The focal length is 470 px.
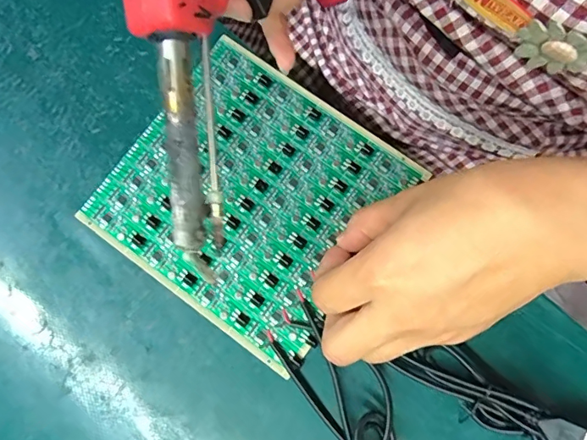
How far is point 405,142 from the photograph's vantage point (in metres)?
0.389

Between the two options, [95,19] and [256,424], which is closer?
[256,424]

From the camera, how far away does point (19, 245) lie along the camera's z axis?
0.275m

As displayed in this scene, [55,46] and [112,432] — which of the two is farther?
[55,46]

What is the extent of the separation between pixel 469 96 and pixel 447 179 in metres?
0.141

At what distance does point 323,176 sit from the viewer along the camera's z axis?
278 mm

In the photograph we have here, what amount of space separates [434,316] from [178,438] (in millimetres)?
153

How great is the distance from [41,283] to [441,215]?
22.4 cm

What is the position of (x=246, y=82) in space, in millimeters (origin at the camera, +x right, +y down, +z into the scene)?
(-29, -84, 289)

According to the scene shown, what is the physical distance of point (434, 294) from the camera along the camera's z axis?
0.198m

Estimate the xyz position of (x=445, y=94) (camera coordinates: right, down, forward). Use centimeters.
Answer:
(10.4, -8.6, 32.3)

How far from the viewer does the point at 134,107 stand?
0.954 ft

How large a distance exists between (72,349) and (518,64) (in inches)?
11.90

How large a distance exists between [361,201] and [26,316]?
0.202 m

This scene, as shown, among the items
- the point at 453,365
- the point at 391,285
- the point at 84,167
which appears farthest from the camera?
the point at 84,167

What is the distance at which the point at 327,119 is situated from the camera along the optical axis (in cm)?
28.3

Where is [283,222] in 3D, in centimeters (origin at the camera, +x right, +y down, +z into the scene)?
(-0.6, 0.1, 27.3)

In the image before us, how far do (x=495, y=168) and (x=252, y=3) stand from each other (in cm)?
13.6

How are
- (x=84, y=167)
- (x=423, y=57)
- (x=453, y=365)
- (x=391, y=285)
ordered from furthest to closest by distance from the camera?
1. (x=423, y=57)
2. (x=84, y=167)
3. (x=453, y=365)
4. (x=391, y=285)

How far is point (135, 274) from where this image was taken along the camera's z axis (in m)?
0.271

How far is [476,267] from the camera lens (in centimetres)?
19.2

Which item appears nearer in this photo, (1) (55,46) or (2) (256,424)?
(2) (256,424)

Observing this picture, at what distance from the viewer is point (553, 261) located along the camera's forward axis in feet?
0.633
